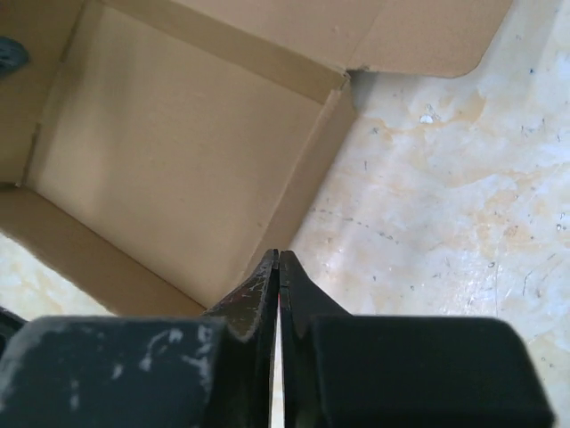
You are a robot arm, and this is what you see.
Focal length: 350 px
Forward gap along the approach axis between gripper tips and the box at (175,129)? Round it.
Counting only the direction the gripper points, the box at (175,129) is ahead of the jaw tips by 15 centimetres.
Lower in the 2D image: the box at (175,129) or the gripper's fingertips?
In the 2D image, the gripper's fingertips appear lower than the box at (175,129).
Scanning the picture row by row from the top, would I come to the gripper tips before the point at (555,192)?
No.
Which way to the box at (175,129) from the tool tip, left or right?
Horizontally, the box at (175,129) is offset from the gripper to the left.
